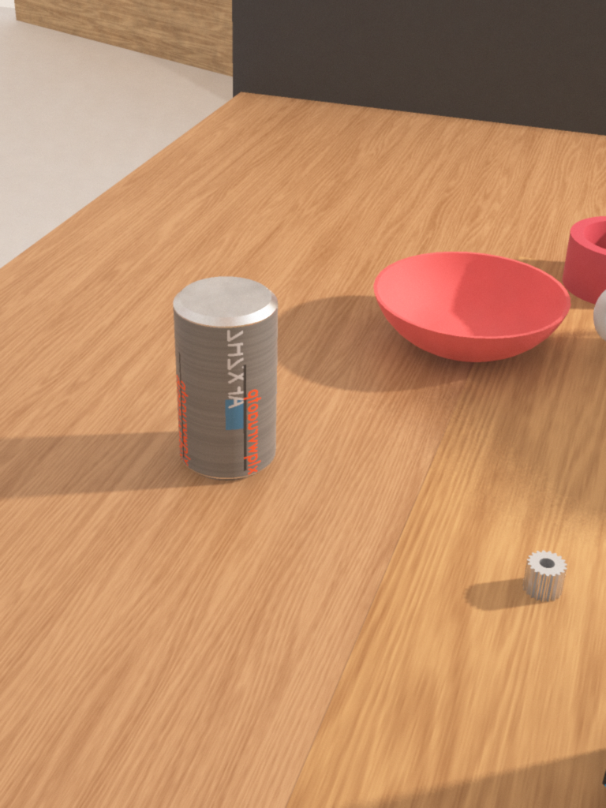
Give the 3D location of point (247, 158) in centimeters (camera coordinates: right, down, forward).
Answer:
(-6.5, -28.6, 125.5)

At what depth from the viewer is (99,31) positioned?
5.07m

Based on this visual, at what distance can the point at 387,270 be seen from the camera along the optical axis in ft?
2.95

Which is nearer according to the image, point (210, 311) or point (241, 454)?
point (210, 311)

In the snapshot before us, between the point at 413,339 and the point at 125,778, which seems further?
the point at 413,339

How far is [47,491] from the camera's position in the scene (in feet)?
2.30

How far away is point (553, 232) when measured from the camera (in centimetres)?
109.1

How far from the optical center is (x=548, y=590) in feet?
2.03

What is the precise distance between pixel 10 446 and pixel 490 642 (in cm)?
35.6

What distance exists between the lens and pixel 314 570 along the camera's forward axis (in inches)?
25.27

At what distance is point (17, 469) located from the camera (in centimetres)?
72.1

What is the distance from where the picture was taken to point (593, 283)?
94.6 cm

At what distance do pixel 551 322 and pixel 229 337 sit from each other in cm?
32.5

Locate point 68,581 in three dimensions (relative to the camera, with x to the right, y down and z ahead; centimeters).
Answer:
(-13.7, 10.4, 62.8)

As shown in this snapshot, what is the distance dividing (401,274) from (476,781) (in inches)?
19.49

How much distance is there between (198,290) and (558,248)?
497mm

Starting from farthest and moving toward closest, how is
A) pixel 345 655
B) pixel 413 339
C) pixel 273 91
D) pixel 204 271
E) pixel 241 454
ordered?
1. pixel 273 91
2. pixel 204 271
3. pixel 413 339
4. pixel 241 454
5. pixel 345 655
